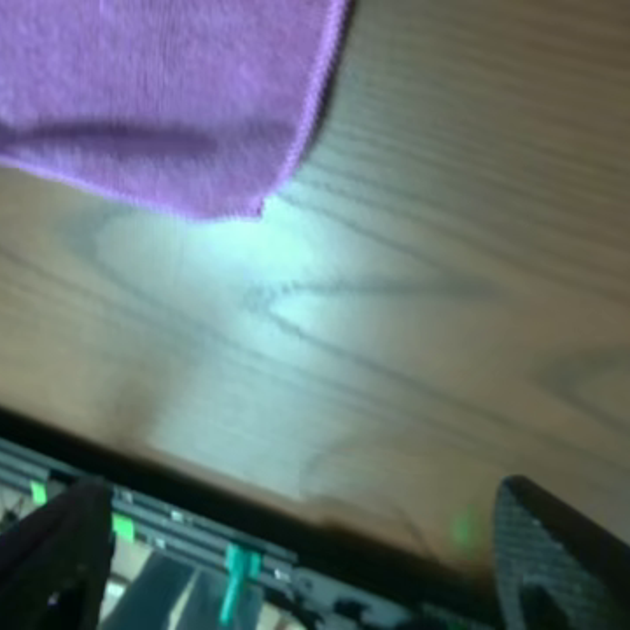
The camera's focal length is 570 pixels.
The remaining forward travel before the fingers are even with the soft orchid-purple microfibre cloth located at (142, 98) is 170 mm.
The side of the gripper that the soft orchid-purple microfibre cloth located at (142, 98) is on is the left.
